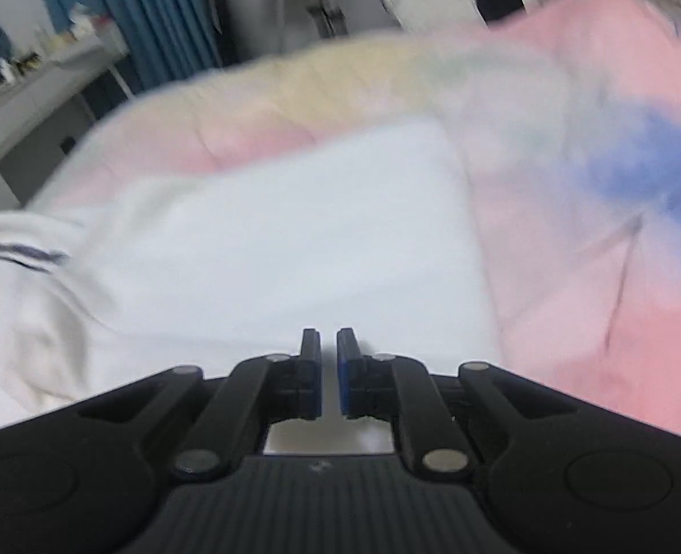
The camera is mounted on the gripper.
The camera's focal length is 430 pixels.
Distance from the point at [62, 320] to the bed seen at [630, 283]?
0.333 meters
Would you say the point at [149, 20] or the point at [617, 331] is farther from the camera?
the point at [149, 20]
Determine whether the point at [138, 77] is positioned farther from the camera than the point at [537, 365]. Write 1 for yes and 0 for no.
1
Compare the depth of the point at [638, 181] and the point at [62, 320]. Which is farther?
the point at [638, 181]
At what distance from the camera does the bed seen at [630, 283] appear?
0.211 meters
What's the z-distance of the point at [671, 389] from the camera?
0.172 meters
